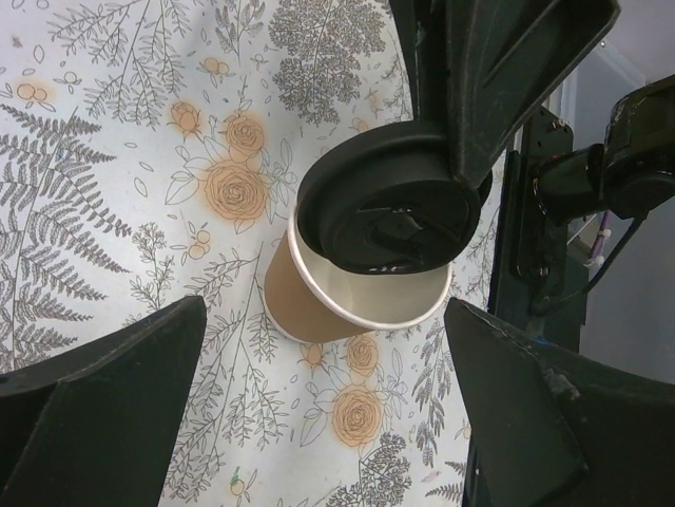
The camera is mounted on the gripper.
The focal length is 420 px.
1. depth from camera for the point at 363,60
Estimated at 34.3 cm.
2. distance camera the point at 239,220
About 26.9 cm from the camera.
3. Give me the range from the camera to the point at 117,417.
Somewhere near 8.8 cm.
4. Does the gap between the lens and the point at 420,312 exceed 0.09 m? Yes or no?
yes
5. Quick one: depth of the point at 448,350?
It's about 33.1 cm away.
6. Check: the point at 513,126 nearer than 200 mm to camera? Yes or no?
yes
